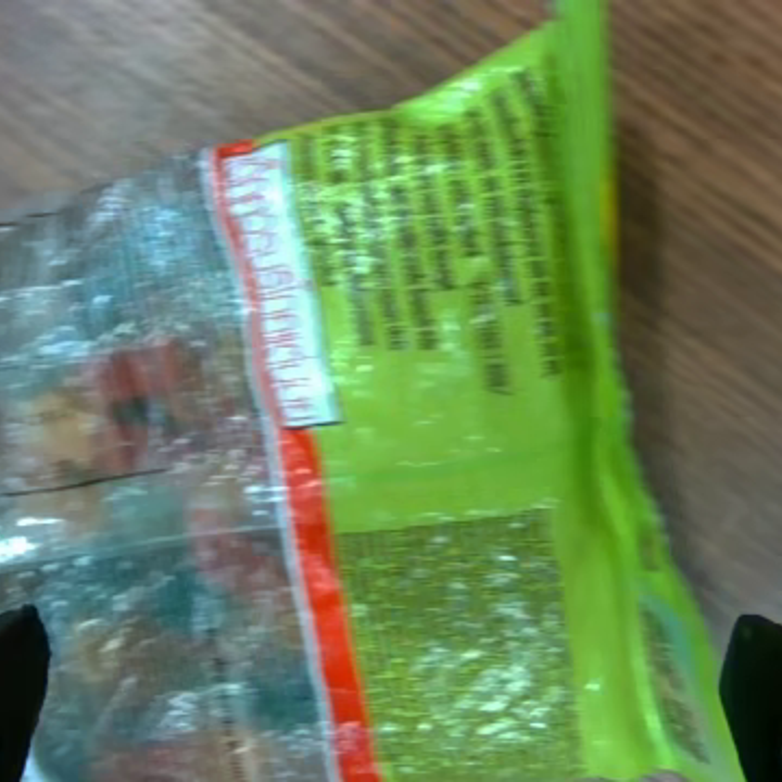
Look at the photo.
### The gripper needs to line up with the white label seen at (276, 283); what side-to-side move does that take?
1.9 centimeters to the left

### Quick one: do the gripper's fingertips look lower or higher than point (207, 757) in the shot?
Higher

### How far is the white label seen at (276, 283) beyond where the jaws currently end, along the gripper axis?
4.8 centimeters

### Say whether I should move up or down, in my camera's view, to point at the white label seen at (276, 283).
Up

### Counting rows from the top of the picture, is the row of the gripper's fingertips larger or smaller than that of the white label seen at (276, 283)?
Larger

